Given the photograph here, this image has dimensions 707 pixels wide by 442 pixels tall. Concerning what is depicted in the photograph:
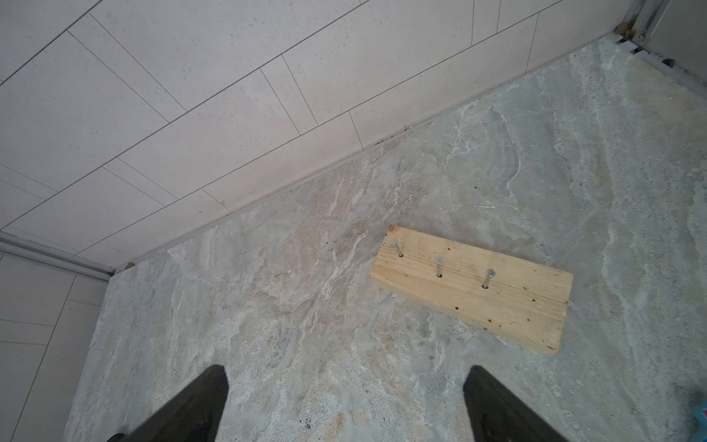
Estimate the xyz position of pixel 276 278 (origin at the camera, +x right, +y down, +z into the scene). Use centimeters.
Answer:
(-11.7, 7.1, 43.6)

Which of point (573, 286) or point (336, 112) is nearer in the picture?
point (573, 286)

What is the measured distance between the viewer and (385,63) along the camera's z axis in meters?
0.391

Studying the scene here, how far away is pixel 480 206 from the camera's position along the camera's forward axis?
358 mm

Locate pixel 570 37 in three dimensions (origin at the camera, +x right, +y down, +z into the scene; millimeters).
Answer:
(375, -304, 409)

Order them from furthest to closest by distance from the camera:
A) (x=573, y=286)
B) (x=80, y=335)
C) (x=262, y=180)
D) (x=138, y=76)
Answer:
(x=80, y=335) → (x=262, y=180) → (x=138, y=76) → (x=573, y=286)

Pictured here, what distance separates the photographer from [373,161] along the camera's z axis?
0.465 m

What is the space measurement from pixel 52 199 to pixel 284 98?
1.579 feet

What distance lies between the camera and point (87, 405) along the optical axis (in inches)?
18.81

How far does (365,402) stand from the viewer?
12.16 inches

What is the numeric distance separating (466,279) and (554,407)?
13.7 centimetres

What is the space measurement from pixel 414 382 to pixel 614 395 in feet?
0.612

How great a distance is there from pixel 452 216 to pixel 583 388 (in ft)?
0.726

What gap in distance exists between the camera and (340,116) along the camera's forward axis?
0.448m

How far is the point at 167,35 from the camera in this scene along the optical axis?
316 millimetres

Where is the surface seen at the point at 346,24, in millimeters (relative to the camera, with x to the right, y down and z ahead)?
(5, -270, 342)

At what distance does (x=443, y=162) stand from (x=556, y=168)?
148mm

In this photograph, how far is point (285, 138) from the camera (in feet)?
1.522

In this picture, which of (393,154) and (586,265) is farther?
(393,154)

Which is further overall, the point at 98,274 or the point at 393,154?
the point at 98,274

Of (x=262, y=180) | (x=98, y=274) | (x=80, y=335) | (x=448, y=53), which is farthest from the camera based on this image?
(x=98, y=274)

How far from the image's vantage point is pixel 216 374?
0.281 feet

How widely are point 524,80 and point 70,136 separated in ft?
2.430
